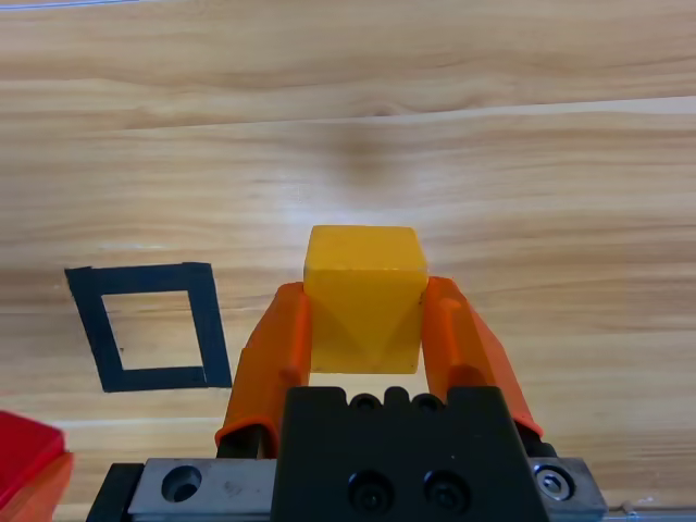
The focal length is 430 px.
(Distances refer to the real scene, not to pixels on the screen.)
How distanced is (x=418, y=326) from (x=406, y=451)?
0.241ft

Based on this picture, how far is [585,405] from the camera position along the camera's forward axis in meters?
0.325

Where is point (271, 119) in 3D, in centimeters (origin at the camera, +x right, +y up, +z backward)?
(-4.5, 8.9, -25.0)

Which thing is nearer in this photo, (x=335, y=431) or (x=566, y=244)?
(x=335, y=431)

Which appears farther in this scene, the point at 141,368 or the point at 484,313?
the point at 141,368

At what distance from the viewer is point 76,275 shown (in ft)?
0.951

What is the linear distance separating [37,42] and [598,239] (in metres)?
0.355

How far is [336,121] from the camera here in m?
0.249

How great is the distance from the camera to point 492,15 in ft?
0.745

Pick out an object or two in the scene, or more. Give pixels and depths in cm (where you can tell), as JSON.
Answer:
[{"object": "tape rectangle", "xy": [207, 326], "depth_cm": 30.4}, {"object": "red cube", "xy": [27, 451]}]

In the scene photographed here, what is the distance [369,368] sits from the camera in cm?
14.9

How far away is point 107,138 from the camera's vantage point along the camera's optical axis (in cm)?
25.5

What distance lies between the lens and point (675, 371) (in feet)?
1.024

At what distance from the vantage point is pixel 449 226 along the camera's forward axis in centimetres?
27.3

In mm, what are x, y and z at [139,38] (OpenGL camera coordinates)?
(-116, 129, -234)

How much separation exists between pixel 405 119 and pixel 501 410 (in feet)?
0.673

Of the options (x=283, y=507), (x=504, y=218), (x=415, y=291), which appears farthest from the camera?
(x=504, y=218)

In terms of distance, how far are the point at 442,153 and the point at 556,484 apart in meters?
0.211
